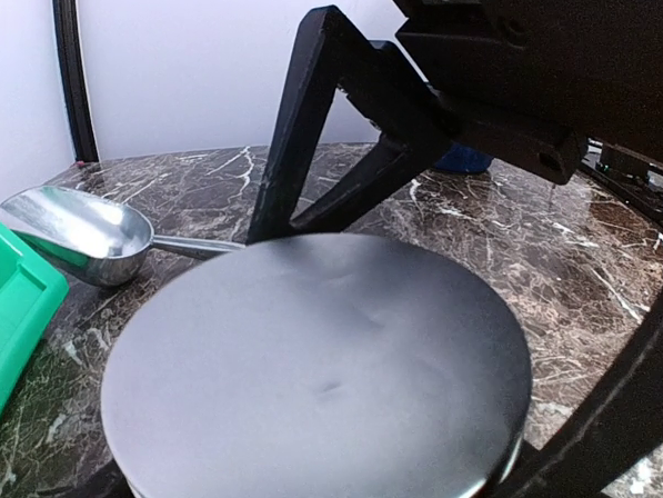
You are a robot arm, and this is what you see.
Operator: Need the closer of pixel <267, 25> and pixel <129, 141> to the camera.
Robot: Pixel <267, 25>
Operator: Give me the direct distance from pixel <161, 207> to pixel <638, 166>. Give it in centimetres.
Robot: About 49.3 centimeters
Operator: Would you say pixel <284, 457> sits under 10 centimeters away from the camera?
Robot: Yes
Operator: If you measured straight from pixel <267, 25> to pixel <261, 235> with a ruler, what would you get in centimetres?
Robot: About 49.7 centimeters
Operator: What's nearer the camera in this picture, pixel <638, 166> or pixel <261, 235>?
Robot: Pixel <261, 235>
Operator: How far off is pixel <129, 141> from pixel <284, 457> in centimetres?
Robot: About 65.8 centimeters
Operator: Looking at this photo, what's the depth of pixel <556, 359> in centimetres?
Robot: About 15.1 centimeters
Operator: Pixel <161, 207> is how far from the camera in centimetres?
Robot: About 31.9 centimeters
